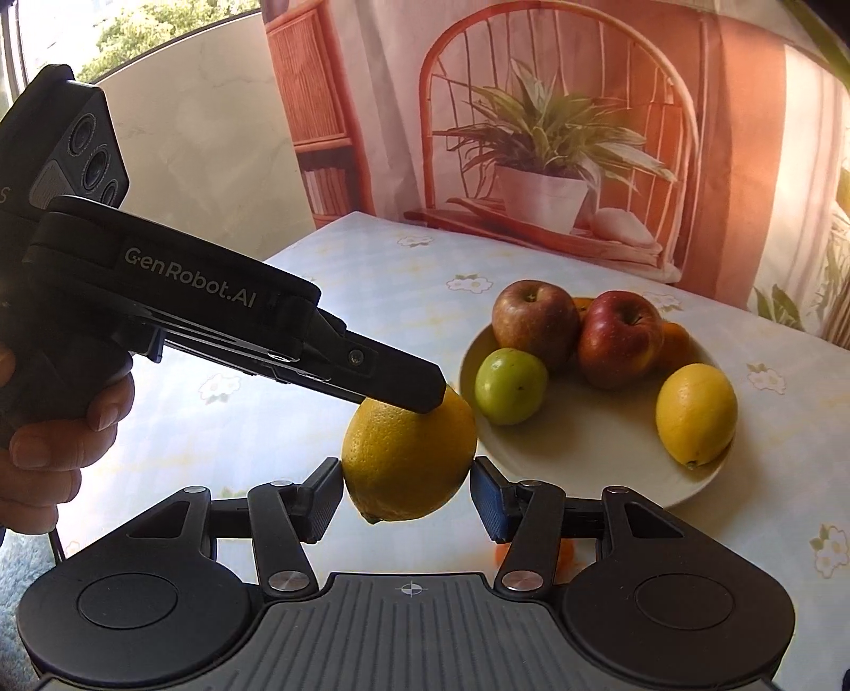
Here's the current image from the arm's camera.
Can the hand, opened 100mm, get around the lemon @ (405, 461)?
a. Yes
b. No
a.
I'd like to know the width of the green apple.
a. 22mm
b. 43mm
b.
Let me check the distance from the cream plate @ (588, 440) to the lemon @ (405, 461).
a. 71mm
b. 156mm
b.
